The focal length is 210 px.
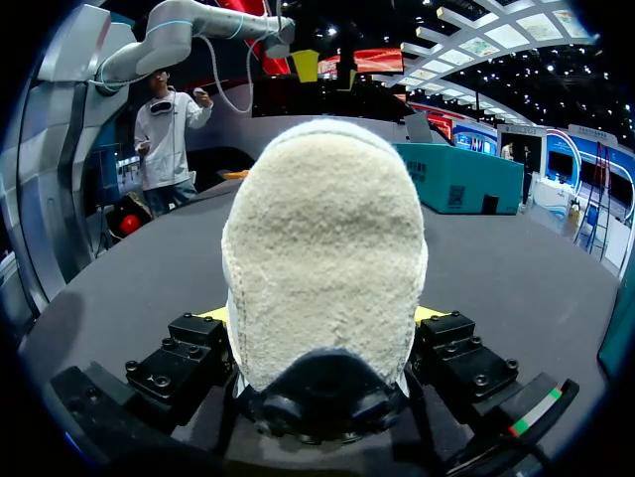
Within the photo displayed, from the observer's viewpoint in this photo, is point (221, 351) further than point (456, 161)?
No

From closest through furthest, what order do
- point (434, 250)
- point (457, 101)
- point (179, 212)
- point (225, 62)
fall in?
point (434, 250) < point (179, 212) < point (225, 62) < point (457, 101)

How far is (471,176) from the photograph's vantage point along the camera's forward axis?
0.346m

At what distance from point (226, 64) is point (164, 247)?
3451mm

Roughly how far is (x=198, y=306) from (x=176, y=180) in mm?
1400

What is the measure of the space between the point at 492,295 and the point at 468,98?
21.916ft

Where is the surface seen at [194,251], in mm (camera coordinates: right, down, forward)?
(-162, 29, 239)

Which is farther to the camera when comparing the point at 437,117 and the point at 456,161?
the point at 437,117

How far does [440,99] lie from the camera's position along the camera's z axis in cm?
406.6

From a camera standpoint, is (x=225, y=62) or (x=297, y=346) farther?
(x=225, y=62)

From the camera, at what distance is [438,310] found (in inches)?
5.70

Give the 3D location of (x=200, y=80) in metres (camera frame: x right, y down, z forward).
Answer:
(-1.790, -2.245, 2.205)

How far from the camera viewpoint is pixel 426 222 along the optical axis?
0.337m

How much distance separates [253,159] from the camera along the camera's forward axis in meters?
2.430

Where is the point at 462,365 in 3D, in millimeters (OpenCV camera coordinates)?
(46, 43, 45)

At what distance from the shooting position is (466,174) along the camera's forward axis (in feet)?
1.129

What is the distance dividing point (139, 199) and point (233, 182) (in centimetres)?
155.9

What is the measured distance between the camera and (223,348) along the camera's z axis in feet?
0.237

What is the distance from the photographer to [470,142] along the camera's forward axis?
4.209 m

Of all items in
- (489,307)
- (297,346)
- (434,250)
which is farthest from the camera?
(434,250)

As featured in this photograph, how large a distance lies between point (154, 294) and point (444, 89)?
640.4 centimetres

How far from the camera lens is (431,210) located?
0.404 metres

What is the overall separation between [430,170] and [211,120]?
109.93 inches
